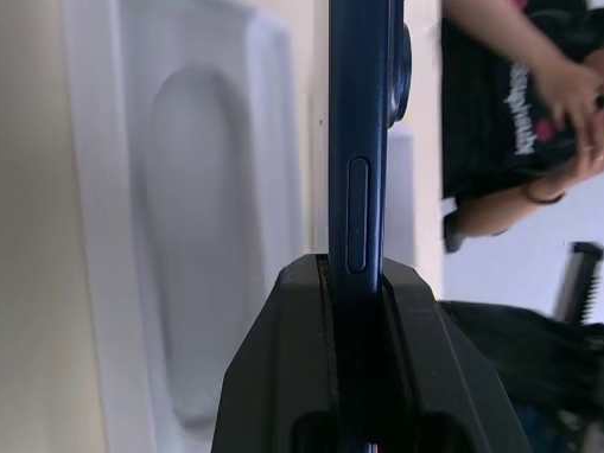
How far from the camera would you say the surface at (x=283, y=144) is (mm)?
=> 210 millimeters from the camera.
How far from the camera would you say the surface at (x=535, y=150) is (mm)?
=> 924 millimeters from the camera.
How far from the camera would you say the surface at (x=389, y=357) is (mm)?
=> 68 millimeters from the camera.
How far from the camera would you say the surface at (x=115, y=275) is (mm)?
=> 131 millimeters from the camera.
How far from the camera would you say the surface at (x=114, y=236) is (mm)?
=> 130 millimeters from the camera.
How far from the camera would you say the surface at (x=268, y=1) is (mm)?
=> 195 millimeters from the camera.
